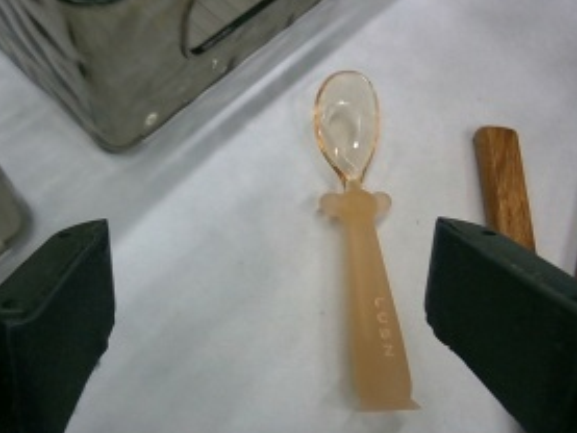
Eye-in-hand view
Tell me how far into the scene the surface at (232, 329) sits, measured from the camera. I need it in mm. Somewhere near 157 millimeters.
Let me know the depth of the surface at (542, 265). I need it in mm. It's 81 millimeters away.
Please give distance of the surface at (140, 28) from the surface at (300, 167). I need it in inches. Close to 3.5 inches.
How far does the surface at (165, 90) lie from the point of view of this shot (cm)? Somewhere near 15.7 centimeters.
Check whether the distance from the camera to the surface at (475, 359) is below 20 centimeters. Yes.
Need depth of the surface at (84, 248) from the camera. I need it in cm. It's 7.8 centimeters away.
